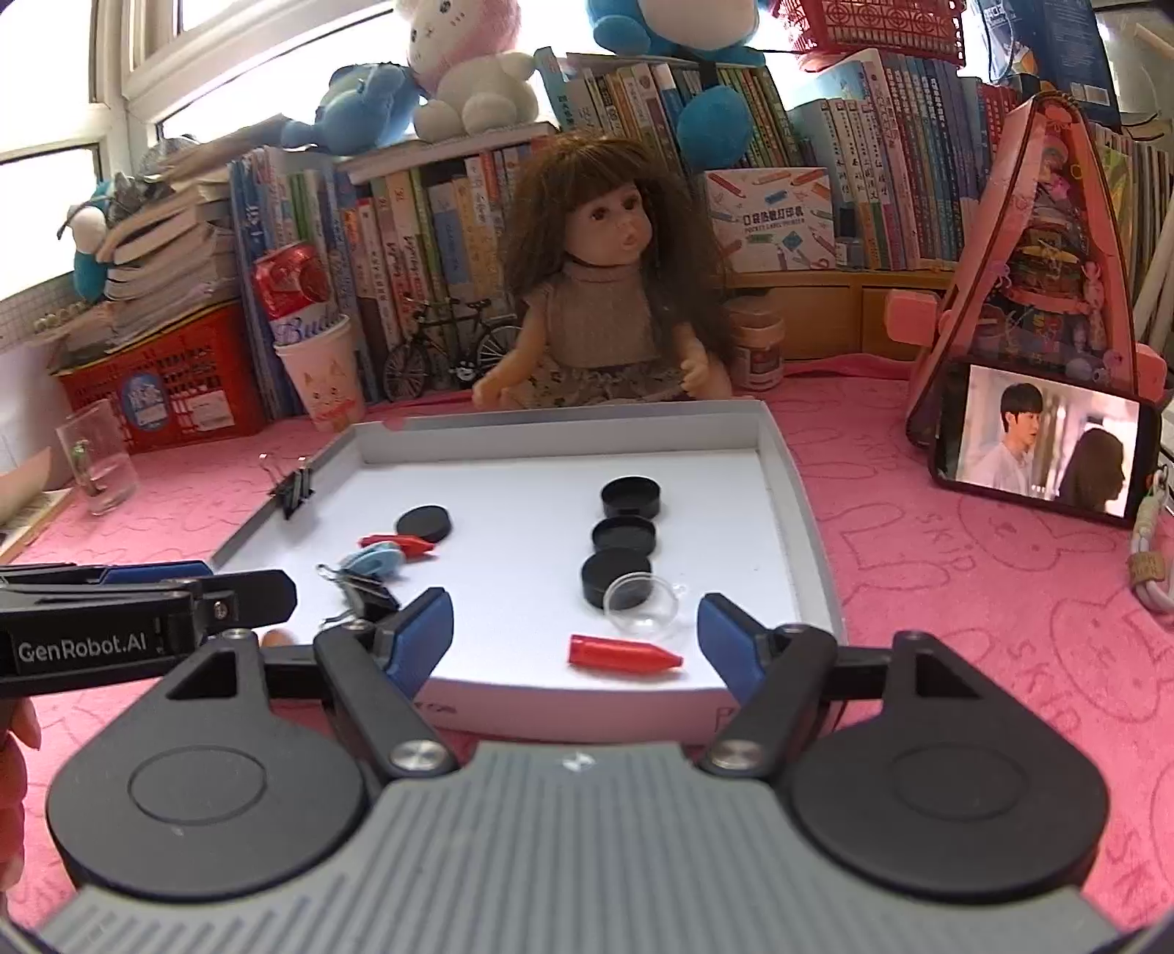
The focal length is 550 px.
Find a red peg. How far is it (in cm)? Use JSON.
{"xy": [588, 650], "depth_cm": 20.8}
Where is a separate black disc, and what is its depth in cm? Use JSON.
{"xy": [430, 525], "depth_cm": 30.5}
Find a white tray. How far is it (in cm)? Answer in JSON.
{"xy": [519, 481], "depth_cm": 35.3}
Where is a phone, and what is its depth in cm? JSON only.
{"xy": [1012, 455], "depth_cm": 25.6}
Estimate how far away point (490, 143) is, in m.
0.446
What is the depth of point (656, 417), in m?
0.358
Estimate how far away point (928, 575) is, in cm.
22.5
